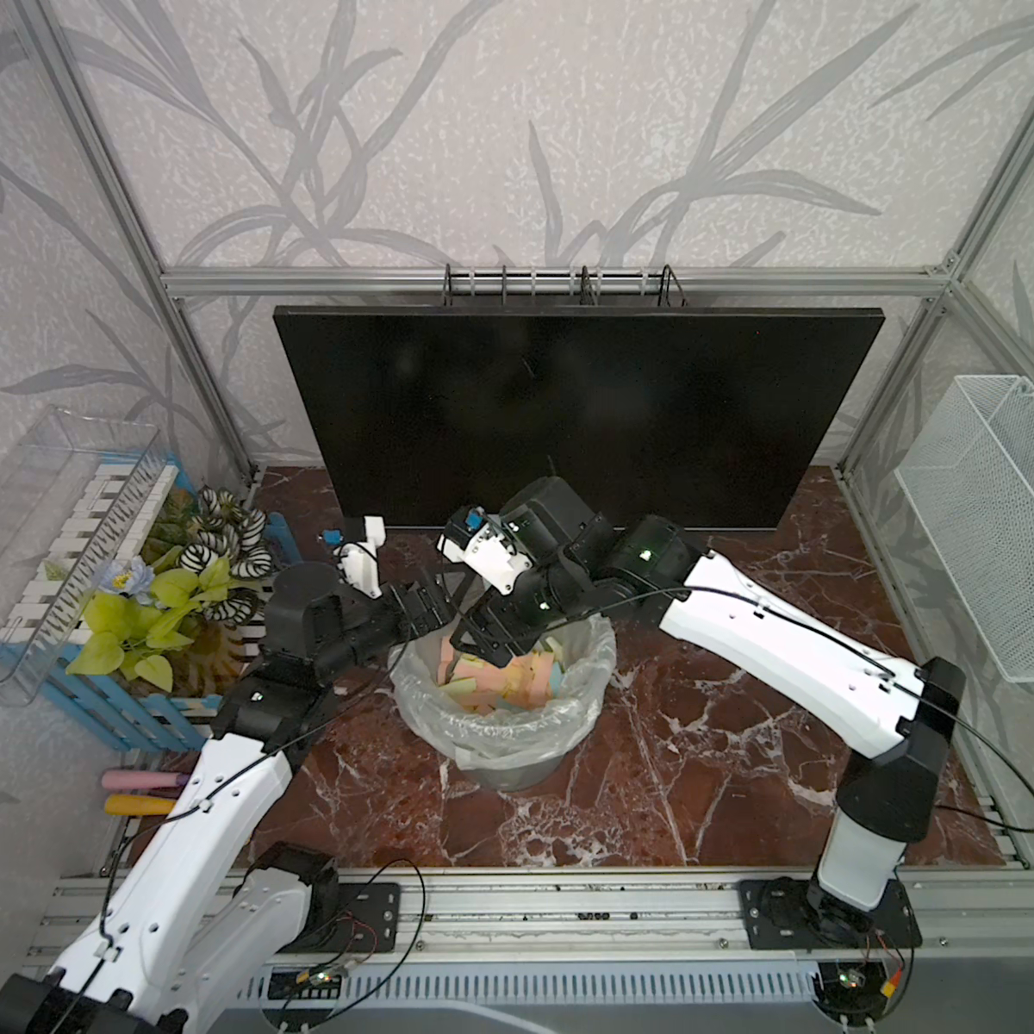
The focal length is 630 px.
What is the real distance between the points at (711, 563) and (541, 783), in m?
0.488
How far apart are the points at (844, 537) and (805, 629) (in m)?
0.794
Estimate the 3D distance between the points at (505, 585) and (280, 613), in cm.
20.9
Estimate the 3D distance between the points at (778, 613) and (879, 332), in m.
0.354
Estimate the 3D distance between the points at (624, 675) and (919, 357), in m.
0.719
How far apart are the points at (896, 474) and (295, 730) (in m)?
0.877
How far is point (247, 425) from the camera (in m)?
1.189
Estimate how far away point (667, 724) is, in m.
0.913
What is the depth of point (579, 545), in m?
0.537
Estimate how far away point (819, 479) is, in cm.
121.8
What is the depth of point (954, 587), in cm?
80.9
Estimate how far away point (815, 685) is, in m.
0.458
